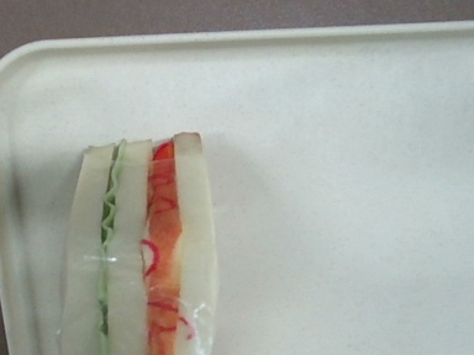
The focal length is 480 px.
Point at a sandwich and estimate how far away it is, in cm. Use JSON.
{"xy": [138, 303], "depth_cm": 13.2}
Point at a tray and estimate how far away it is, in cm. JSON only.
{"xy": [365, 253], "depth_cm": 22.5}
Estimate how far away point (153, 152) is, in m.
0.176
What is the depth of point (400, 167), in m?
0.214
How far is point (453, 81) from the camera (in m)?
0.205
